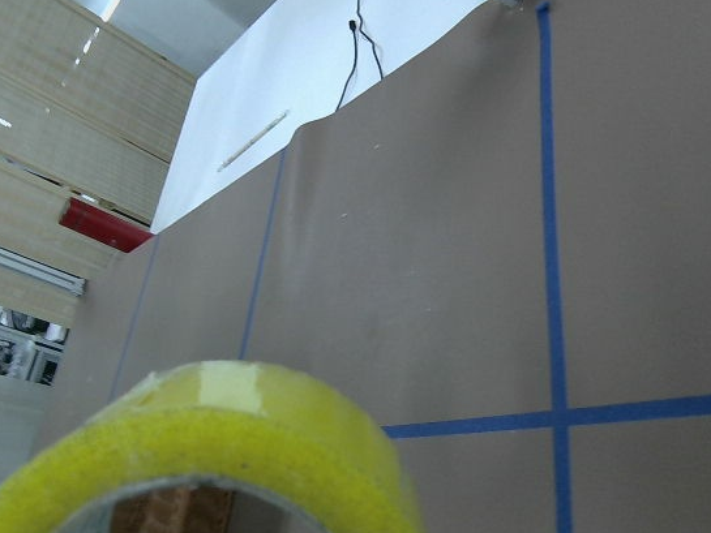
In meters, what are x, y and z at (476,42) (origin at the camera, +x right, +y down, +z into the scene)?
(0.115, -0.213, 0.574)

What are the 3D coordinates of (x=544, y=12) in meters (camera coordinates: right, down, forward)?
(0.160, -0.215, 0.514)

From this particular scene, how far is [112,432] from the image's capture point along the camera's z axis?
10.7cm

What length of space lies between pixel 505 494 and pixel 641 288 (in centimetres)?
14.7

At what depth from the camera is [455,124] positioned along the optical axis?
0.548 metres

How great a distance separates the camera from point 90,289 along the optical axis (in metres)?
1.322

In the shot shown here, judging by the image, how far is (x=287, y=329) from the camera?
0.631 metres

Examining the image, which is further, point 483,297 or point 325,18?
point 325,18

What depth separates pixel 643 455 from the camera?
1.028ft

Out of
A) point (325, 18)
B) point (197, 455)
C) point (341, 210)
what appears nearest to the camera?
point (197, 455)

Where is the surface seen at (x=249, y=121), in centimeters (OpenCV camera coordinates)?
(-22.2, -30.4, 126.4)

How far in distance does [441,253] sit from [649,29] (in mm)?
217

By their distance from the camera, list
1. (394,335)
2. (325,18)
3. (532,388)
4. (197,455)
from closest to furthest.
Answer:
1. (197,455)
2. (532,388)
3. (394,335)
4. (325,18)

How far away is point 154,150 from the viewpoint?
2183mm

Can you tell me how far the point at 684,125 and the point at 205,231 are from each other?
701 millimetres

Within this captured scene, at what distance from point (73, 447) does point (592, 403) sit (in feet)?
1.005

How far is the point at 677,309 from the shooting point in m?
0.331

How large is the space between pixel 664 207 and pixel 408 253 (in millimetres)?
216

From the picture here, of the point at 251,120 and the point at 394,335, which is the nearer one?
the point at 394,335

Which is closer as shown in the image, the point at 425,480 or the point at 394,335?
the point at 425,480

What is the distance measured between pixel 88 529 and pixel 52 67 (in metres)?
2.270

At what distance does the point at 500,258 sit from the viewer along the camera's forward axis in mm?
444

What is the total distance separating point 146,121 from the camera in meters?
2.216
